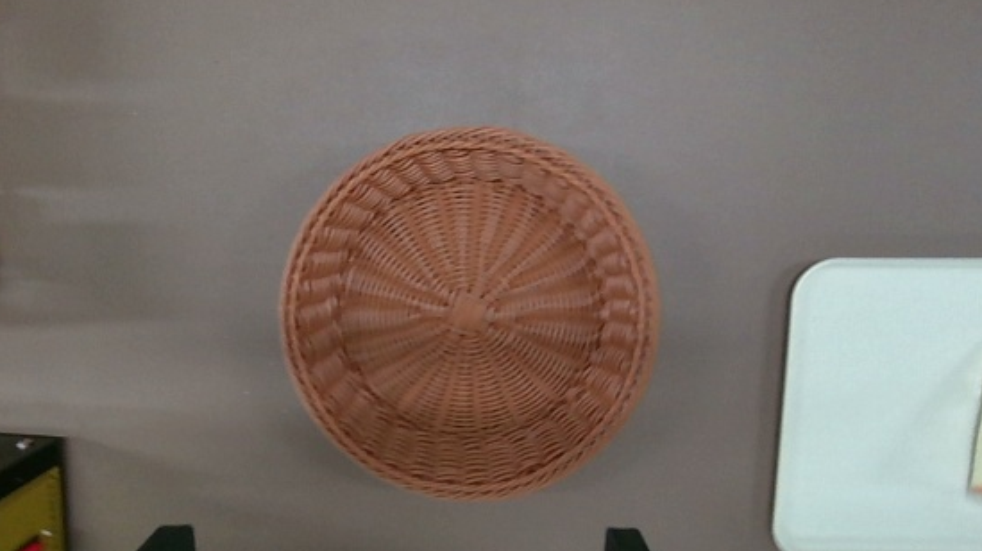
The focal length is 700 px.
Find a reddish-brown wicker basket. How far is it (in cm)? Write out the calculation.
Location: (471, 297)
Endpoints: (338, 180), (602, 445)
Apparent span = √((602 − 338)² + (445 − 180)²) = 374 px
Physical span ≈ 29.0 cm
Distance = focal length × physical span / apparent span = 700 × 29.0 / 374 = 54.3 cm
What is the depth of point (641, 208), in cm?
57.2
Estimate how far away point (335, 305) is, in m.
0.582
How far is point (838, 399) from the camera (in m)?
0.588
